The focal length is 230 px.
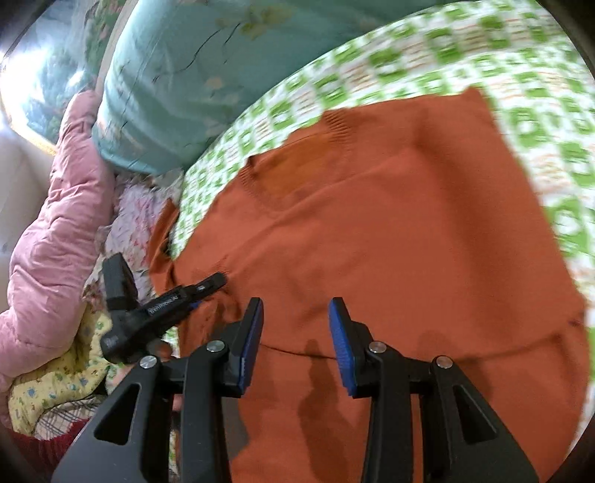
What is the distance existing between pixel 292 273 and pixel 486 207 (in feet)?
0.608

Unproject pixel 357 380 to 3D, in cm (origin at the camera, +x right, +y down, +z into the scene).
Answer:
(2.2, 4.6, 6.7)

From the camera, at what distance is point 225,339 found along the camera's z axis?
0.088 m

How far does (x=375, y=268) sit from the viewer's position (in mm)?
173

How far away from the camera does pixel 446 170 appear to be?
0.145 m

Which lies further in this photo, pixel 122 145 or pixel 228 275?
pixel 122 145

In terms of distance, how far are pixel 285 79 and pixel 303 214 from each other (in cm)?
20.7

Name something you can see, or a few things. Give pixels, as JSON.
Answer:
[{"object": "green-checked bedsheet", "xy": [409, 63]}]

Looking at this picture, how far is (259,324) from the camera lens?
0.102m

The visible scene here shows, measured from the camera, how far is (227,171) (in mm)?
369

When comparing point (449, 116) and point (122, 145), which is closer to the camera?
point (449, 116)

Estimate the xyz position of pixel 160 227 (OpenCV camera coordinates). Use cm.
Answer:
(-32.7, -4.4, 48.8)

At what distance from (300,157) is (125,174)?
0.578m

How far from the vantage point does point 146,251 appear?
1.610 ft

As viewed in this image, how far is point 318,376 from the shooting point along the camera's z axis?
0.557ft

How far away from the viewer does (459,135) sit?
13.4cm

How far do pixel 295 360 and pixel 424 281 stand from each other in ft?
0.422

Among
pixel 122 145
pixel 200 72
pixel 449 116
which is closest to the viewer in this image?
pixel 449 116
